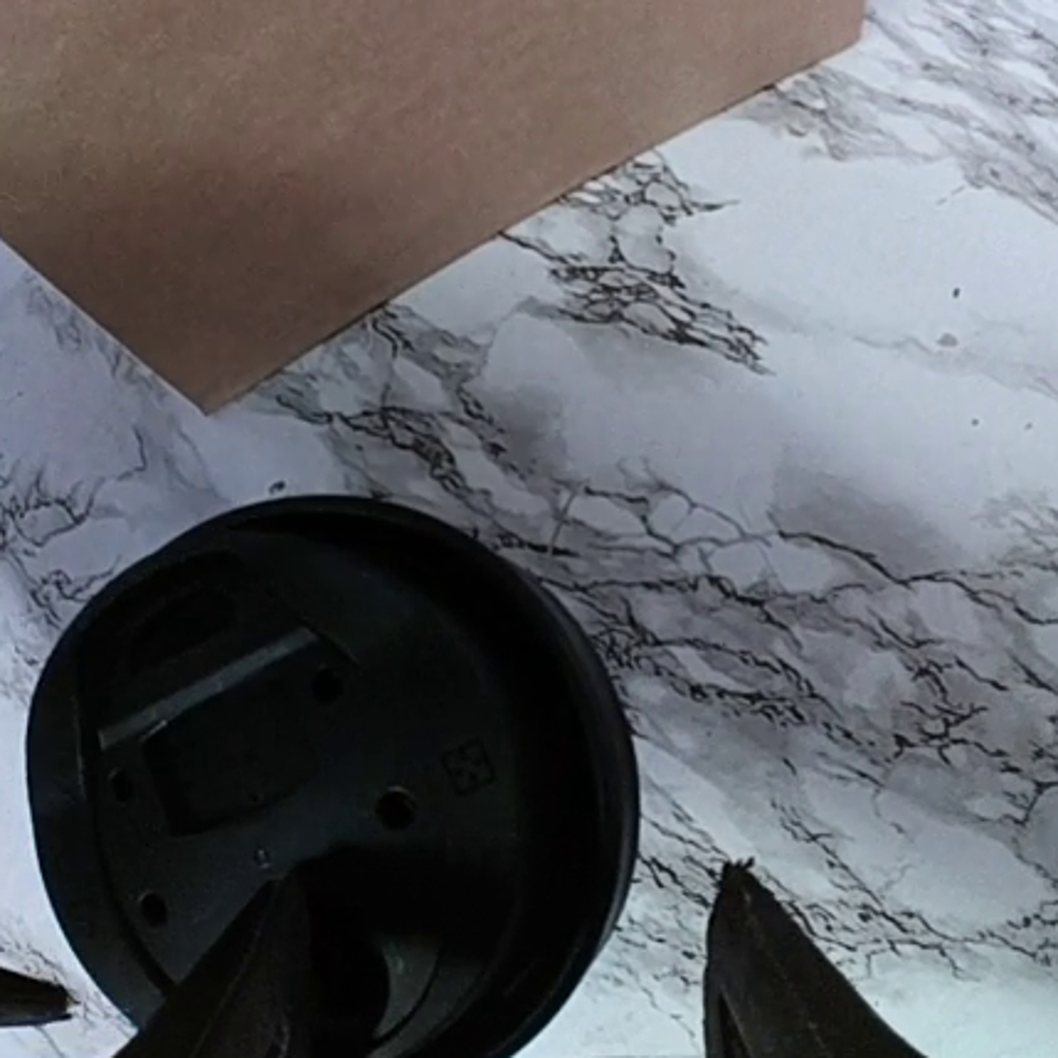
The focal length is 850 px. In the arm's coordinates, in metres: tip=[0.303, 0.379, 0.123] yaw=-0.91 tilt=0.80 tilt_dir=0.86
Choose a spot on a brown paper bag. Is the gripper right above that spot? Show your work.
Brown paper bag: at (233, 117)
Spot straight below the gripper: (509, 922)
Error right in the image ≈ -0.069 m
Error up in the image ≈ 0.162 m
Image right, in the arm's axes = (cos(yaw), sin(yaw)) = (cos(-0.91), sin(-0.91)) = (0.614, -0.790)
Image up, in the arm's axes = (-sin(yaw), cos(yaw)) = (0.790, 0.614)
Move = error right × image right + error up × image up = -0.069 × (0.614, -0.790) + 0.162 × (0.790, 0.614) = (0.086, 0.154) m
Target = tip + move = (0.303, 0.379) + (0.086, 0.154) = (0.389, 0.533) m
Length of the move = √(0.086² + 0.154²) = 0.176 m
Lined up (within 0.02 m)? 0.176 ≥ 0.02, so no
